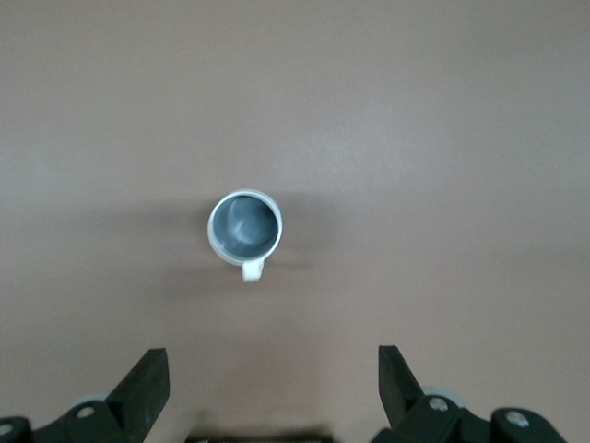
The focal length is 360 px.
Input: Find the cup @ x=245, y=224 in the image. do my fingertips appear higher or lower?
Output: lower
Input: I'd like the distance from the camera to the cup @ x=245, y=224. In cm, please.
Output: 48.9
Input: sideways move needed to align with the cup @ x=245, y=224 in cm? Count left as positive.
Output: 5.7
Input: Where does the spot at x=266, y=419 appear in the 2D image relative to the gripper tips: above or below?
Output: below
